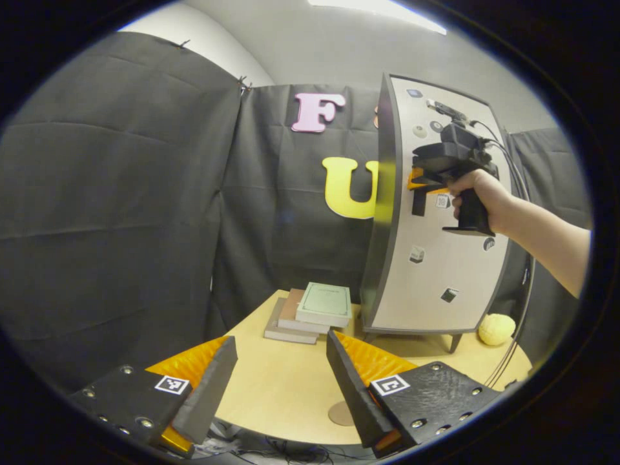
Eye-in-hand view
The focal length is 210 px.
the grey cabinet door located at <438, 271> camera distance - 45.1 centimeters
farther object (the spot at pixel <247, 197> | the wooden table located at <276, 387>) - the spot at pixel <247, 197>
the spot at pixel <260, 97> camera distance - 98.6 centimeters
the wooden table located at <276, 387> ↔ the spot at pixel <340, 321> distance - 30.1 centimeters
